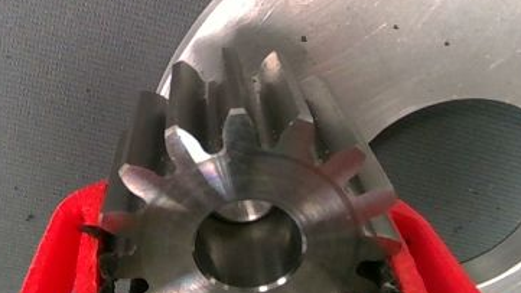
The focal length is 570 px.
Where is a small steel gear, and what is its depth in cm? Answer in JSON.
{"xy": [273, 163], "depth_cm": 7.4}
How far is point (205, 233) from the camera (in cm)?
8.3
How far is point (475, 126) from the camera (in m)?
0.129
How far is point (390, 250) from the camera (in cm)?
7.7
